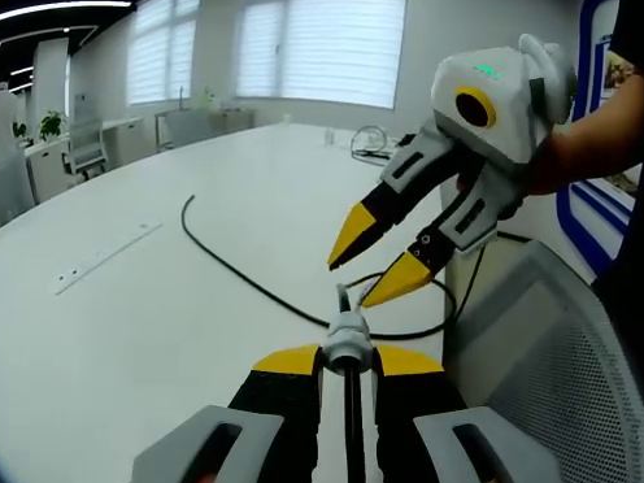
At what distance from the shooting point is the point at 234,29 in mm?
2290

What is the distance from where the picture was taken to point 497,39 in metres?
1.42

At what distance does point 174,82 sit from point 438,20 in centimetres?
330.3

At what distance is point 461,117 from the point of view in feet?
0.45

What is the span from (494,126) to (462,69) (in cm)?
3.7

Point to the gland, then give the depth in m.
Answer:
[348, 335], 0.111 m

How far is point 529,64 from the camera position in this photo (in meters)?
0.10

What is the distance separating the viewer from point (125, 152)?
2.69 m

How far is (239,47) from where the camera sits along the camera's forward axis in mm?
2374

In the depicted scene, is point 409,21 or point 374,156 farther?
point 409,21

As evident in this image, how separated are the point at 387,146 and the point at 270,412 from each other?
1544 millimetres

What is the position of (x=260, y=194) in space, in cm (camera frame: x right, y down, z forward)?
(-16.7, -12.5, 71.7)

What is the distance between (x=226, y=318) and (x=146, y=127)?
146.44 inches

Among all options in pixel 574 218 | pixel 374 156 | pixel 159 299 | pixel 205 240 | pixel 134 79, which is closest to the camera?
pixel 159 299

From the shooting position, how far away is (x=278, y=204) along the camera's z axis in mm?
669

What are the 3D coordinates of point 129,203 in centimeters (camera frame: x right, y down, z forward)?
(-53.9, -9.5, 62.0)

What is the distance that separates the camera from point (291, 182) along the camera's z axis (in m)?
0.81

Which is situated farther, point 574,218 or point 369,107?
point 369,107
